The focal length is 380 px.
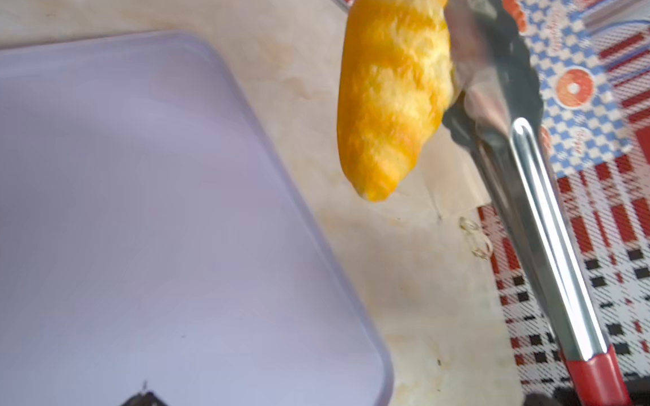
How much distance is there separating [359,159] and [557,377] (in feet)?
2.463

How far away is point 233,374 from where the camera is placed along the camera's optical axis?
281 millimetres

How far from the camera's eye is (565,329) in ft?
0.629

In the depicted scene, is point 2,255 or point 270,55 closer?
point 2,255

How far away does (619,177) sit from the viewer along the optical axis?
68.9cm

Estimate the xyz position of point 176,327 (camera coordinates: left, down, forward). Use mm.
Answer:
(99, 78, 261)

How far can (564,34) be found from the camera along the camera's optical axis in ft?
1.593

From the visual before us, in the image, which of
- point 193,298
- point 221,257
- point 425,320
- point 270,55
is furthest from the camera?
point 425,320

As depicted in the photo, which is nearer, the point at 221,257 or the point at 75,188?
the point at 75,188

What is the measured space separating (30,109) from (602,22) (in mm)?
916

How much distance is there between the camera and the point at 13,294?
203 mm

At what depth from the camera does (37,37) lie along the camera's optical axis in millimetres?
254

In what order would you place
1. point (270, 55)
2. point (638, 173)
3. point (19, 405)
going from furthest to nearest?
point (638, 173) → point (270, 55) → point (19, 405)

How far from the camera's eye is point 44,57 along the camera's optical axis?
248 millimetres

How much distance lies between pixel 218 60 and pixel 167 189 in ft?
0.443

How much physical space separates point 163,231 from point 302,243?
0.453 feet

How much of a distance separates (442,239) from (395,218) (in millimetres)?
134

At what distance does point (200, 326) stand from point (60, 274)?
92 millimetres

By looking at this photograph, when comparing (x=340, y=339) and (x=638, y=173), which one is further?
(x=638, y=173)

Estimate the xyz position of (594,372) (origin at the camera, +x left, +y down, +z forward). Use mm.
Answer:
(-137, 80, 190)

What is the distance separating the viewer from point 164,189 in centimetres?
28.5

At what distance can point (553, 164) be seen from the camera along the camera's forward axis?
52.9cm

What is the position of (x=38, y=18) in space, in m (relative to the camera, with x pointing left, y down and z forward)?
(0.189, -0.114, 0.258)
